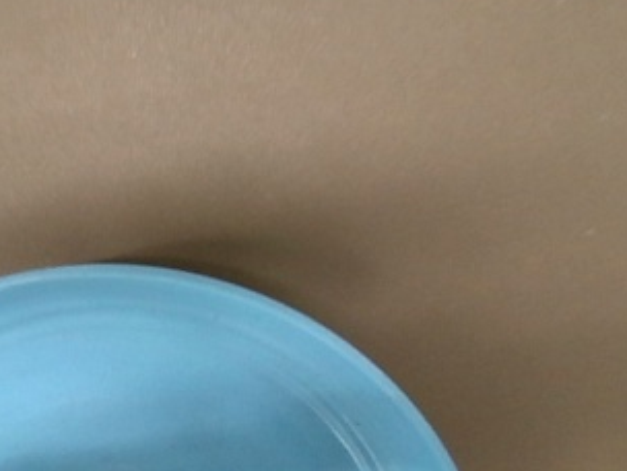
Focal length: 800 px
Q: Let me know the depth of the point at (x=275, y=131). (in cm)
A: 21.6 cm
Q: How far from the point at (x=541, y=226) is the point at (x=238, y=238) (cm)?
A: 8.3 cm
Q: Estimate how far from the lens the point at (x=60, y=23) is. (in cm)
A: 20.3 cm
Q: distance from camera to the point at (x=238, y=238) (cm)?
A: 21.7 cm
